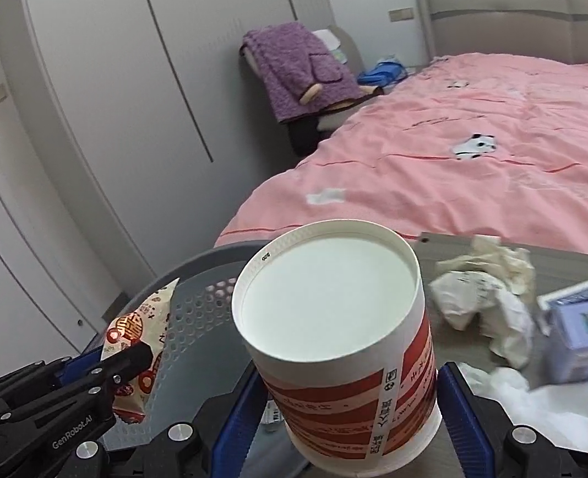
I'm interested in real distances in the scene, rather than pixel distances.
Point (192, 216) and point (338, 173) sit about 935 millimetres from each other.
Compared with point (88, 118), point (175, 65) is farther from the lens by 254 millimetres.
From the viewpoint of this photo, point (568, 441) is 95 millimetres away.
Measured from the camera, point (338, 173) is 656 millimetres away.
